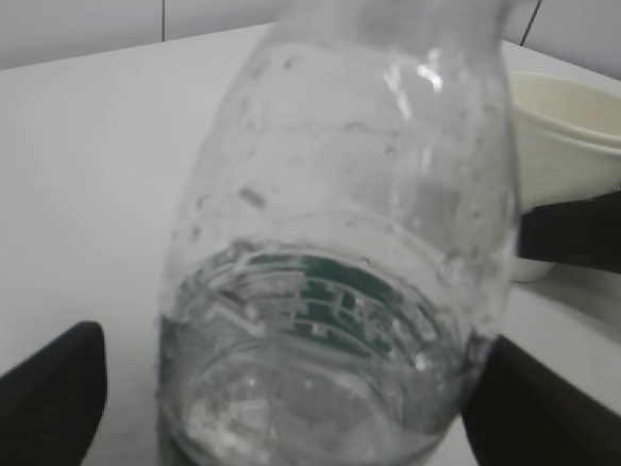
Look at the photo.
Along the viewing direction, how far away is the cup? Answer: The camera is 22.4 cm from the cup.
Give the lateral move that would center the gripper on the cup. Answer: About 11.9 cm to the right, I think.
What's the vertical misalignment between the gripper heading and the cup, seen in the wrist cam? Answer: 1.9 cm up relative to the gripper axis.
